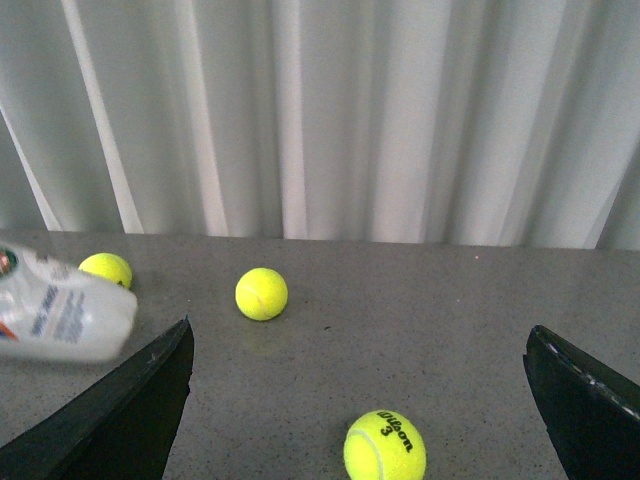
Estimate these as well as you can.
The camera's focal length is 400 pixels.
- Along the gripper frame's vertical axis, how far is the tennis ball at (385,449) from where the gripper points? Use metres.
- Down 0.226 m
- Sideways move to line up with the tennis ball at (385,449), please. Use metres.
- Right 0.043 m
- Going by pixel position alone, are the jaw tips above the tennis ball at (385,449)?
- Yes
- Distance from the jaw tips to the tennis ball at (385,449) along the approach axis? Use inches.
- Roughly 4.5 in
